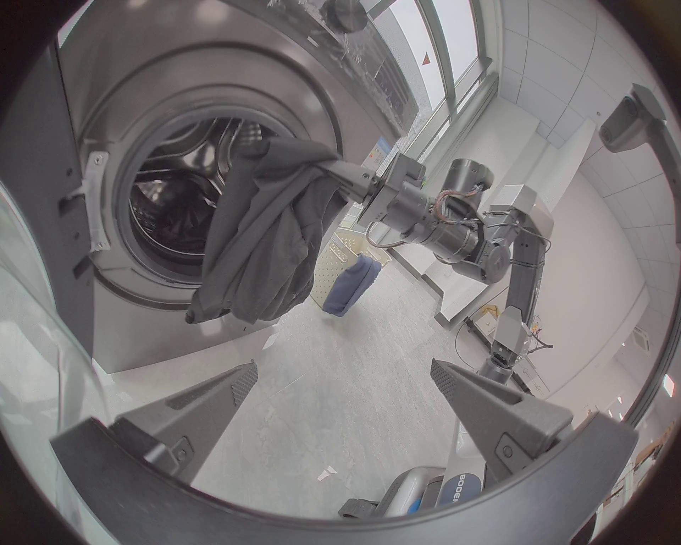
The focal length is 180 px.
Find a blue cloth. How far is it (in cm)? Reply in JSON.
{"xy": [358, 277], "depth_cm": 76.5}
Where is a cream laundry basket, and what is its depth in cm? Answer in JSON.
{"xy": [325, 271], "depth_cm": 86.9}
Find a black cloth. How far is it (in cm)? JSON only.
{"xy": [277, 205], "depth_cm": 19.1}
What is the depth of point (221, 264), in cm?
20.4
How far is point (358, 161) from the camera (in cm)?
34.8
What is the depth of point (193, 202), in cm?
35.7
